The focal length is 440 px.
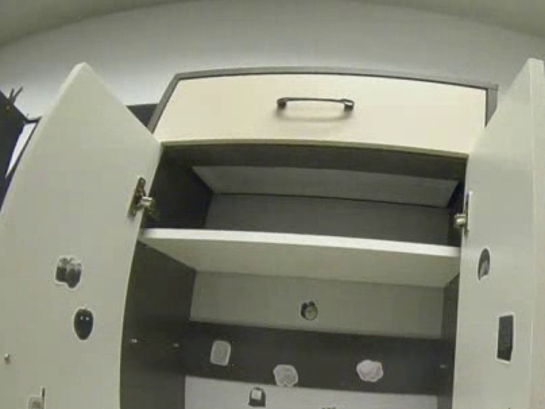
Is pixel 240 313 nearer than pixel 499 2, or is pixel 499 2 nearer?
pixel 240 313

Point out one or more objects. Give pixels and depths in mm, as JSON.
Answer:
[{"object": "drawer", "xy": [319, 111], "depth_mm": 688}, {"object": "cabinet", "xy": [300, 363], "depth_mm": 770}]

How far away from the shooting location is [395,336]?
29.71 inches

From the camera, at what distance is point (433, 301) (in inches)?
29.91

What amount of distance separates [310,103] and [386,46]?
75.70 inches

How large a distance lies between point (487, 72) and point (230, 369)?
2.282m

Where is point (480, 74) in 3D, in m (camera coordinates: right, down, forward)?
(1.081, -0.913, 2.209)

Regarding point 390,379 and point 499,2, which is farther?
point 499,2

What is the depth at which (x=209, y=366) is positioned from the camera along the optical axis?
0.795 meters

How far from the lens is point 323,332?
0.784m

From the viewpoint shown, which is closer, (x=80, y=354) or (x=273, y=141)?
(x=80, y=354)

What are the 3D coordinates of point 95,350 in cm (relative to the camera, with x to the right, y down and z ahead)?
(-25.6, 19.0, 52.7)

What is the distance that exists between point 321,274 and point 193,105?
1.380ft

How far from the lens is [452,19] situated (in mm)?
2436

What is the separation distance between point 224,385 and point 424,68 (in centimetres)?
213.8

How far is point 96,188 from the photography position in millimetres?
545

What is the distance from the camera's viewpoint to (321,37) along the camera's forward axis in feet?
7.829

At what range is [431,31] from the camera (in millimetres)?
2384
